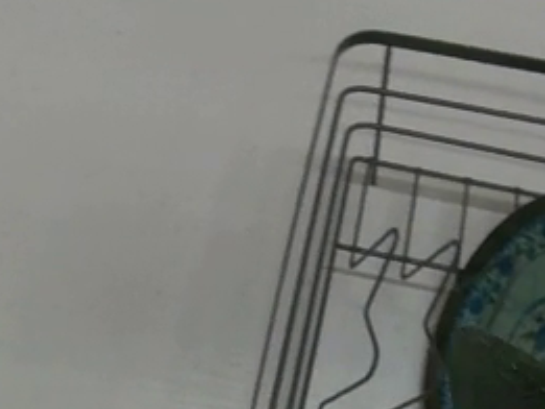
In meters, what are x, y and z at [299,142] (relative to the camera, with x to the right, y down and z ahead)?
(0.017, -0.039, 0.533)

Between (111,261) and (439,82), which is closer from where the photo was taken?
(111,261)

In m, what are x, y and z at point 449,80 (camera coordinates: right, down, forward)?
(0.118, -0.083, 0.562)

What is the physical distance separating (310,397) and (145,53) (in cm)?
25.9

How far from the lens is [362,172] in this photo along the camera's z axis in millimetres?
525

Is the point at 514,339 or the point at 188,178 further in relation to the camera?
the point at 188,178

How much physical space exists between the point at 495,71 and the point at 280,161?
163 mm

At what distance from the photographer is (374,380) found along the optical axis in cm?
46.1

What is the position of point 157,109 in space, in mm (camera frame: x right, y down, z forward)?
(-75, -62, 541)

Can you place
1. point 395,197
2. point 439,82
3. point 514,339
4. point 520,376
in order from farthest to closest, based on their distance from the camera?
point 439,82 → point 395,197 → point 514,339 → point 520,376

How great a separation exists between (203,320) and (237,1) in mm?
239

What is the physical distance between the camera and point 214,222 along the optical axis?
0.503m

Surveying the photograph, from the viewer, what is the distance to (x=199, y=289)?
0.482 meters

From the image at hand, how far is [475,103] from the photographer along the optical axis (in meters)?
0.554

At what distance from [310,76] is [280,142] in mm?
57

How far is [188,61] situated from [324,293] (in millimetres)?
188

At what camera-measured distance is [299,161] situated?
52.6cm

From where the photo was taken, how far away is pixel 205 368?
0.460m

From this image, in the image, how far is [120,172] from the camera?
1.698ft

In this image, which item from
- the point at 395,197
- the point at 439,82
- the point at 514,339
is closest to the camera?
the point at 514,339

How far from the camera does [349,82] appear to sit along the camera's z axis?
558 mm

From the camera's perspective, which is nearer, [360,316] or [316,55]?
[360,316]

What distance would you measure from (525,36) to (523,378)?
0.508 m
